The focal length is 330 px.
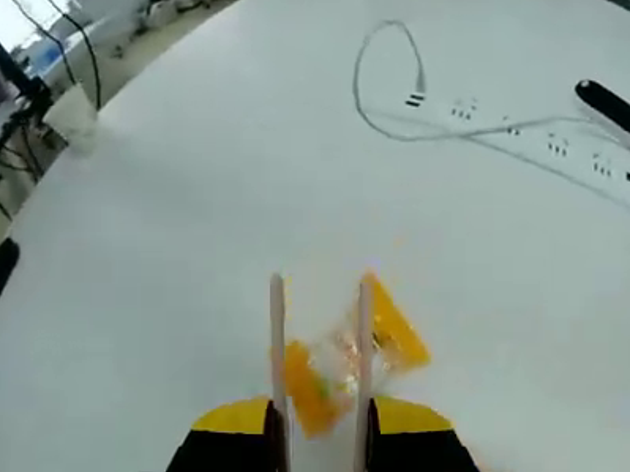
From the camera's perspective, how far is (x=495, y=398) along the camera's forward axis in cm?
13.9

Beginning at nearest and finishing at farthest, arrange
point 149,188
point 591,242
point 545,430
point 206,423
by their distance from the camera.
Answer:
point 206,423 → point 545,430 → point 591,242 → point 149,188

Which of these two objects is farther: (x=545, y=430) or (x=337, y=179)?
(x=337, y=179)

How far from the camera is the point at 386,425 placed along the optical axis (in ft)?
0.276

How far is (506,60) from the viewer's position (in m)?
0.270

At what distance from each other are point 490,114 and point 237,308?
0.803 ft

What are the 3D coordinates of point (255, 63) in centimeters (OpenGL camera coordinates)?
(-7.4, 21.1, -36.6)

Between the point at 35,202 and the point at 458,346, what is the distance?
55.3 centimetres

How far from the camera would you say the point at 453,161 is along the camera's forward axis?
22.0 centimetres

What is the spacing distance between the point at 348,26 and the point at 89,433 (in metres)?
0.509

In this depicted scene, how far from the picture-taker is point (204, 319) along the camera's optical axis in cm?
20.5

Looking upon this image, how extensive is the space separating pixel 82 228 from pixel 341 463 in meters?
0.328

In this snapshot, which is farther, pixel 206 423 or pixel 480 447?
pixel 480 447

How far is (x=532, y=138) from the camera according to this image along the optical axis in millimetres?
214

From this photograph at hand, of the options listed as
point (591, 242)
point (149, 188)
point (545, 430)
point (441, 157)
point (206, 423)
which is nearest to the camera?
point (206, 423)

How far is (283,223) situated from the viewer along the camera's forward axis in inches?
8.99

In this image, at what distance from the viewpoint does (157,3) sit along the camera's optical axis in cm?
303.3

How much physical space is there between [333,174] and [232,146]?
0.106 m

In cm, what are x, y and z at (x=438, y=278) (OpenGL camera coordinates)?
(7.1, -2.4, -18.1)

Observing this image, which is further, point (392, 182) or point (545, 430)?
point (392, 182)

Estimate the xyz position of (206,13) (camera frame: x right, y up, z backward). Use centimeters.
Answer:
(-119.6, 243.1, -291.6)

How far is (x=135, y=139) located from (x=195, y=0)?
13.547ft

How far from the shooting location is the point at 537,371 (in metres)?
0.138
